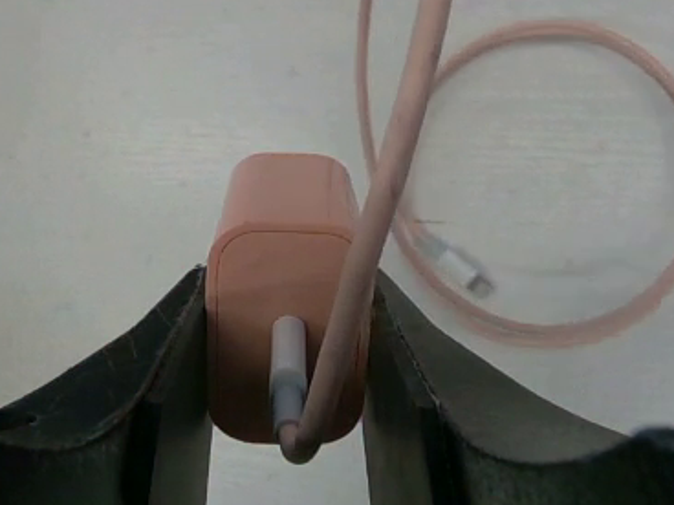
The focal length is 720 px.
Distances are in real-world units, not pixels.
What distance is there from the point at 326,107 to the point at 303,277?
6.85 inches

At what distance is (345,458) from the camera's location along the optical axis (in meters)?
0.286

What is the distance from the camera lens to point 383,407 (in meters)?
0.094

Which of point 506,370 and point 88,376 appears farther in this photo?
point 506,370

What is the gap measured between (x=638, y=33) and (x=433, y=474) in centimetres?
23.5

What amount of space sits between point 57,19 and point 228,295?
0.257 metres

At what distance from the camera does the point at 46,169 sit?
0.325m

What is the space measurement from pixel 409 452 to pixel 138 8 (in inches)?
11.21

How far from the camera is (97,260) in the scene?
1.041 feet

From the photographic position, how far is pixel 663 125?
9.92 inches

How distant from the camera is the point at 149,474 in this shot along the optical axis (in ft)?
0.251

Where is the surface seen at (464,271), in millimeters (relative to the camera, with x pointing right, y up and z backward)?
(47, -7, -272)

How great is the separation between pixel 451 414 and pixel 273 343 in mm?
54

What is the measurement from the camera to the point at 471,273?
0.271 metres

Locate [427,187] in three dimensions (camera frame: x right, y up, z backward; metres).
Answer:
(0.034, 0.025, -0.276)

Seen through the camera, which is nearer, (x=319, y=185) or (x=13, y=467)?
(x=13, y=467)

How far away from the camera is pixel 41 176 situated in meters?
0.326

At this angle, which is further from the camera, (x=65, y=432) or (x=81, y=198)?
(x=81, y=198)

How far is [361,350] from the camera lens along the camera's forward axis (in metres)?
0.123

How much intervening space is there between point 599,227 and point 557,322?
3.7 centimetres

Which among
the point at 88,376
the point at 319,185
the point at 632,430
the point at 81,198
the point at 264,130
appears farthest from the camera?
the point at 81,198

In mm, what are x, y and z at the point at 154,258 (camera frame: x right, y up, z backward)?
(-79, -3, -309)

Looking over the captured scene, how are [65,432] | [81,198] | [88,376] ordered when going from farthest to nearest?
[81,198] > [88,376] > [65,432]
